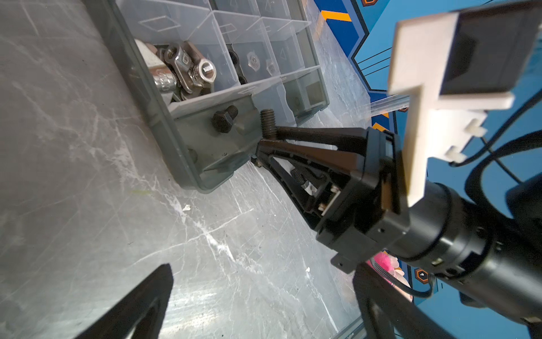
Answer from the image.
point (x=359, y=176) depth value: 0.118 m
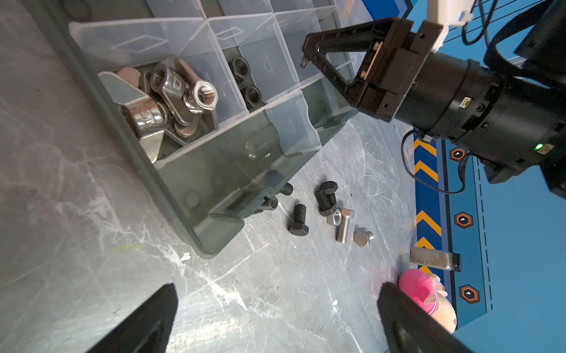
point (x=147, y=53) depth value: 0.143 m
